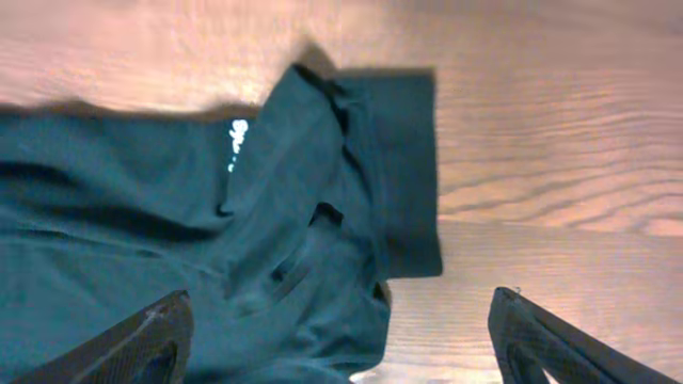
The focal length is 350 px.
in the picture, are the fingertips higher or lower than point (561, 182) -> lower
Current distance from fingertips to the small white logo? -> 9.8 inches
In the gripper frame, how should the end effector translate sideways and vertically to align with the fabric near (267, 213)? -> 2.7 inches left, 3.4 inches down
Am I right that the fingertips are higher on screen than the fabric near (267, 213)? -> no
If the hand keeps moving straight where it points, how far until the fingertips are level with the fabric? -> 8.6 inches
